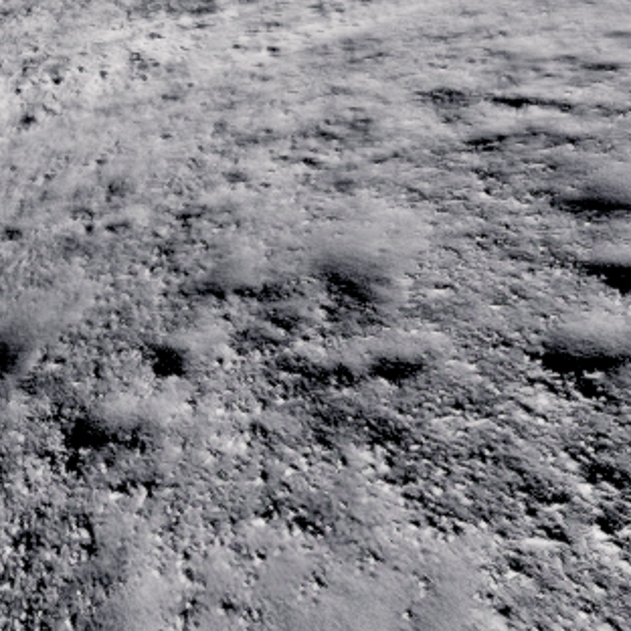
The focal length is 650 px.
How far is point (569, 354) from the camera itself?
4957 mm

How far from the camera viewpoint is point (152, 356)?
21.3 feet

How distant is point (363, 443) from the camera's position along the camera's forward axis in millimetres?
4851

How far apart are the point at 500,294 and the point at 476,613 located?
2761 mm

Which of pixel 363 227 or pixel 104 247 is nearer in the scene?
pixel 363 227

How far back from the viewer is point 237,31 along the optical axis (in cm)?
1544

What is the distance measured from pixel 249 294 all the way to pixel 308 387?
1.75m

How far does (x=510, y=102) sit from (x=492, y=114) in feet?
1.15

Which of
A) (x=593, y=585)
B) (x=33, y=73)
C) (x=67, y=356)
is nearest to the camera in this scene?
(x=593, y=585)

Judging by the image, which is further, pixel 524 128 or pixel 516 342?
pixel 524 128

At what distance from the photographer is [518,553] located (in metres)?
3.92

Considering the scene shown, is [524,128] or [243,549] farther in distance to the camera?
[524,128]

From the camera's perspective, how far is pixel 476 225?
21.9 feet

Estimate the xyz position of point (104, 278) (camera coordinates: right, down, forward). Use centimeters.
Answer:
(-277, -52, 822)

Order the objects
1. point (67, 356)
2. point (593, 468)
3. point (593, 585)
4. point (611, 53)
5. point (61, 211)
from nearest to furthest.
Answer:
point (593, 585) → point (593, 468) → point (67, 356) → point (611, 53) → point (61, 211)

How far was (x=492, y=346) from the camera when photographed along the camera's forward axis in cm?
525

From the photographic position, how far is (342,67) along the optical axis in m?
11.7

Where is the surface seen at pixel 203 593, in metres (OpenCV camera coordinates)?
(-0.73, 1.72, 4.27)

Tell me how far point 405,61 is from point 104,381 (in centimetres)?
775

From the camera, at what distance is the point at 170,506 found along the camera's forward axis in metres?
4.90

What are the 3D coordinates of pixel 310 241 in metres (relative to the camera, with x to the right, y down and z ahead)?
(-0.08, -0.88, 7.40)

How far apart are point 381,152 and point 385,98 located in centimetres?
183

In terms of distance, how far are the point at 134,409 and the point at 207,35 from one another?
13.0 metres
